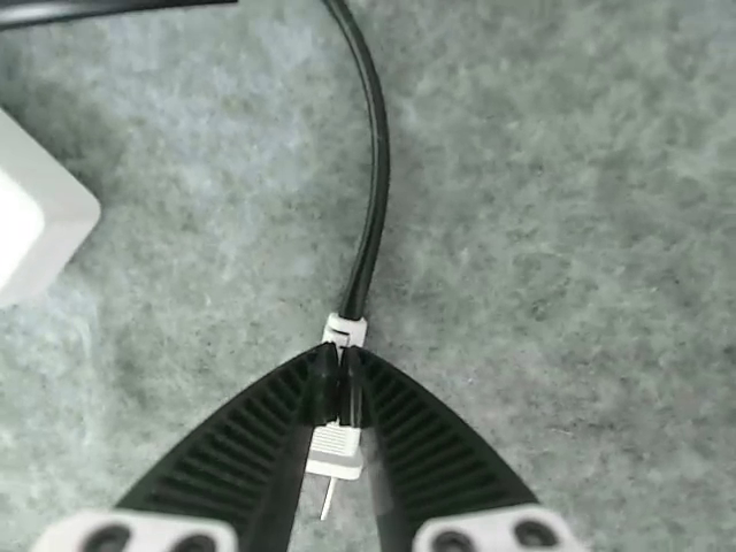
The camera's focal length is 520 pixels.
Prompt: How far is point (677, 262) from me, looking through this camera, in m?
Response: It's 0.117 m away.

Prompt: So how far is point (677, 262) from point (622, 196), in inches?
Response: Around 0.8 in, point to point.

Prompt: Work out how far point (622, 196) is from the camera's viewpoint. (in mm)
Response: Estimated at 113 mm.

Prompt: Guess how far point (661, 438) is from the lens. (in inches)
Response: Maybe 5.1 in.

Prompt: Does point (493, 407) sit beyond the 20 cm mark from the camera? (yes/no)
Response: No

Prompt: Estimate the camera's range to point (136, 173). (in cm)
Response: It's 11.7 cm away.

